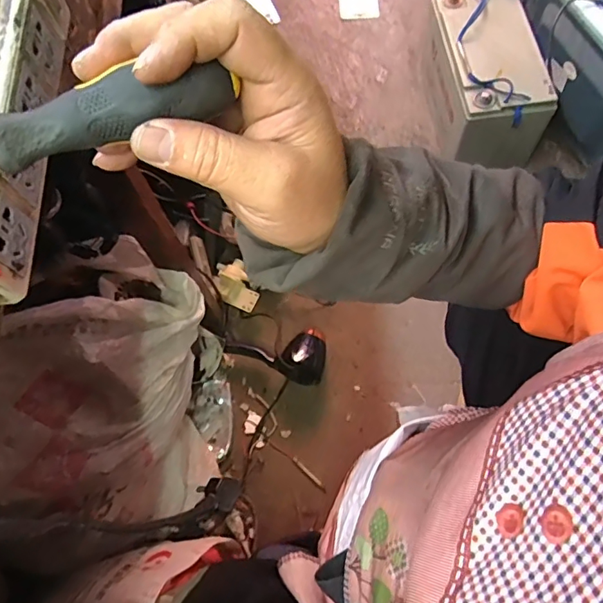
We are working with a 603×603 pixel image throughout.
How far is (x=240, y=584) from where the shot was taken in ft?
1.790

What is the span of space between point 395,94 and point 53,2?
3.485 ft

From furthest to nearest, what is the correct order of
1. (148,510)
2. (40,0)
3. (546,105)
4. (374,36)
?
(374,36), (546,105), (148,510), (40,0)

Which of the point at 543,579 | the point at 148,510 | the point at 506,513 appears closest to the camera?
the point at 543,579

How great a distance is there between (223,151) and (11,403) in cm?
59.7

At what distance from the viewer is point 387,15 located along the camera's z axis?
1404 mm

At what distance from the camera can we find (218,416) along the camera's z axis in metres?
0.979

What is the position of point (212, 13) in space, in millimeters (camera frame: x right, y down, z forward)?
(-35, -112, 194)

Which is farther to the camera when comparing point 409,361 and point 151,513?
point 409,361

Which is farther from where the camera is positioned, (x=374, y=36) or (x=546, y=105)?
(x=374, y=36)

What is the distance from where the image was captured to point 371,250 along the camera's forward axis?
0.946ft

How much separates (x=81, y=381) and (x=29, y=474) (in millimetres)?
127

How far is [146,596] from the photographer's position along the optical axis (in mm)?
703

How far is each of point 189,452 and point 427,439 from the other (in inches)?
24.02

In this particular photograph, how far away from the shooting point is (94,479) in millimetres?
692

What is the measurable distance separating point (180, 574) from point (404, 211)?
26.76 inches

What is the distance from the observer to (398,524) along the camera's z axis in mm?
391

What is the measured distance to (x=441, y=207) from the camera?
1.028ft

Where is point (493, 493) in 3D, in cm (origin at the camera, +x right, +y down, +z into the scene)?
(10.5, 10.4, 26.7)

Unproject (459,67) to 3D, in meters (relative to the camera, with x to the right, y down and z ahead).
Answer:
(0.317, -0.468, 0.969)

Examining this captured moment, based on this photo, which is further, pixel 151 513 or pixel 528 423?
pixel 151 513

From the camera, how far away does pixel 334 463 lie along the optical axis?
0.932 m

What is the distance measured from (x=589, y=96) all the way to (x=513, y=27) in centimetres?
21.8
